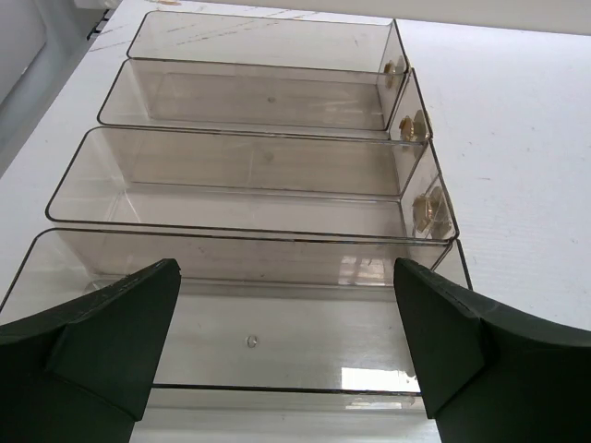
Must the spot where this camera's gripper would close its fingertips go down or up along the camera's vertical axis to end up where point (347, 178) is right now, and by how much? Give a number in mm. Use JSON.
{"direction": "up", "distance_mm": 56}

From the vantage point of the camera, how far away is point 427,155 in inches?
9.58

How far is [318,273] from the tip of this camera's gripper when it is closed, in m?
0.090

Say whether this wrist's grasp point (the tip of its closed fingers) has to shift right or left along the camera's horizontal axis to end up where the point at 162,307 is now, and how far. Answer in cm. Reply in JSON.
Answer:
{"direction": "left", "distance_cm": 4.5}

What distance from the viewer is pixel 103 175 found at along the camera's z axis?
0.260 meters

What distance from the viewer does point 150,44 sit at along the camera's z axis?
1.094 feet

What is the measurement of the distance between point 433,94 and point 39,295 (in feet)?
1.228

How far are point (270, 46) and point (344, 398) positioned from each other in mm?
351

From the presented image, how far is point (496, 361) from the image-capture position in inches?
2.86

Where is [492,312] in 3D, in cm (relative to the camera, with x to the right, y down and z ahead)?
(4.7, 2.1, 8.6)

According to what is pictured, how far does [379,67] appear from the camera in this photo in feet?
1.276

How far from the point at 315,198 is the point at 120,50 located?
282 millimetres

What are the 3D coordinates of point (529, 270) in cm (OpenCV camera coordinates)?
(16.8, 3.2, 26.0)

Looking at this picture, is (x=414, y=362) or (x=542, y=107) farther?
(x=542, y=107)

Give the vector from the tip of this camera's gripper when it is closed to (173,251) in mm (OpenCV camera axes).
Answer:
(-68, -1, 65)

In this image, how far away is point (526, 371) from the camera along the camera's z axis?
0.063 m

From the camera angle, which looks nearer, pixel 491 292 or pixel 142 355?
pixel 142 355

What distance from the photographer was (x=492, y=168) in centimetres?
31.6

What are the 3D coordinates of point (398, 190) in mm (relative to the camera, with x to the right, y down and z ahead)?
(82, -29, 294)

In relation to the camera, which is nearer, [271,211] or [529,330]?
[529,330]

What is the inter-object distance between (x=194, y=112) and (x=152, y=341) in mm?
245

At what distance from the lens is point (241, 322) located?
8.91 inches

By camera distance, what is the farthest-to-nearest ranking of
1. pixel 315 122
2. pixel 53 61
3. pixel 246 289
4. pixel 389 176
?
pixel 53 61
pixel 315 122
pixel 389 176
pixel 246 289

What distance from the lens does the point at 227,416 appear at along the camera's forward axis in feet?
0.645

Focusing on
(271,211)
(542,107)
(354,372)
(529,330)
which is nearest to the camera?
(529,330)

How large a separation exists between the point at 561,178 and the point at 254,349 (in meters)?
0.299

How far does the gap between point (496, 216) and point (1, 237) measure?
1.209ft
